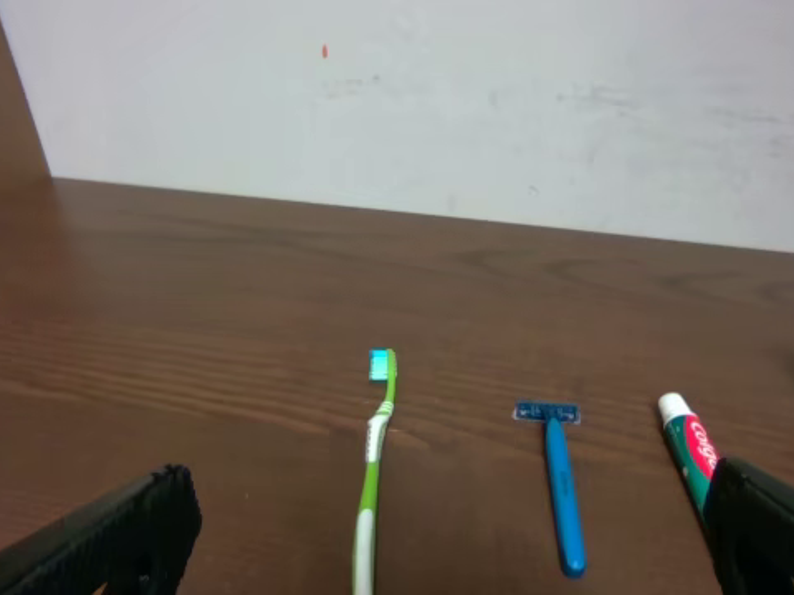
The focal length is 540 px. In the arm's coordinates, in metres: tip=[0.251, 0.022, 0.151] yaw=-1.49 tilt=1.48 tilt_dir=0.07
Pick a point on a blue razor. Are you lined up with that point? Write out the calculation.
Blue razor: pixel (554, 414)
Spot straight below the gripper: below the image
Gap right in the image: about 0.088 m
Gap up in the image: about 0.193 m
Image right, in the arm's axes = (cos(yaw), sin(yaw)) = (cos(-1.49), sin(-1.49)) = (0.081, -0.997)
Image up, in the arm's axes = (-sin(yaw), cos(yaw)) = (0.997, 0.081)
Move = gap right * image right + gap up * image up = 0.088 * (0.081, -0.997) + 0.193 * (0.997, 0.081) = (0.200, -0.072) m
Goal = tip + move = (0.251, 0.022) + (0.200, -0.072) = (0.451, -0.050) m
Distance to move = sqrt(0.200^2 + (-0.072)^2) = 0.213 m
Lined up (within 0.02 m)? 0.213 >= 0.02, so no
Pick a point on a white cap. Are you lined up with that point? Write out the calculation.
White cap: pixel (672, 404)
Spot straight below the gripper: below the image
Gap right in the image: about 0.160 m
Gap up in the image: about 0.193 m
Image right, in the arm's axes = (cos(yaw), sin(yaw)) = (cos(-1.49), sin(-1.49)) = (0.081, -0.997)
Image up, in the arm's axes = (-sin(yaw), cos(yaw)) = (0.997, 0.081)
Move = gap right * image right + gap up * image up = 0.160 * (0.081, -0.997) + 0.193 * (0.997, 0.081) = (0.205, -0.144) m
Goal = tip + move = (0.251, 0.022) + (0.205, -0.144) = (0.456, -0.122) m
Distance to move = sqrt(0.205^2 + (-0.144)^2) = 0.251 m
Lined up (within 0.02 m)? 0.251 >= 0.02, so no
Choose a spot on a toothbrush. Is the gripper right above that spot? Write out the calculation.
Toothbrush: pixel (381, 356)
Spot straight below the gripper: below the image
Gap right in the image: about -0.028 m
Gap up in the image: about 0.246 m
Image right, in the arm's axes = (cos(yaw), sin(yaw)) = (cos(-1.49), sin(-1.49)) = (0.081, -0.997)
Image up, in the arm's axes = (-sin(yaw), cos(yaw)) = (0.997, 0.081)
Move = gap right * image right + gap up * image up = -0.028 * (0.081, -0.997) + 0.246 * (0.997, 0.081) = (0.243, 0.048) m
Goal = tip + move = (0.251, 0.022) + (0.243, 0.048) = (0.494, 0.070) m
Distance to move = sqrt(0.243^2 + 0.048^2) = 0.248 m
Lined up (within 0.02 m)? 0.248 >= 0.02, so no
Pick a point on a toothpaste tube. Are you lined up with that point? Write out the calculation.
Toothpaste tube: pixel (690, 445)
Spot straight below the gripper: below the image
Gap right in the image: about 0.158 m
Gap up in the image: about 0.157 m
Image right, in the arm's axes = (cos(yaw), sin(yaw)) = (cos(-1.49), sin(-1.49)) = (0.081, -0.997)
Image up, in the arm's axes = (-sin(yaw), cos(yaw)) = (0.997, 0.081)
Move = gap right * image right + gap up * image up = 0.158 * (0.081, -0.997) + 0.157 * (0.997, 0.081) = (0.169, -0.145) m
Goal = tip + move = (0.251, 0.022) + (0.169, -0.145) = (0.420, -0.123) m
Distance to move = sqrt(0.169^2 + (-0.145)^2) = 0.223 m
Lined up (within 0.02 m)? 0.223 >= 0.02, so no
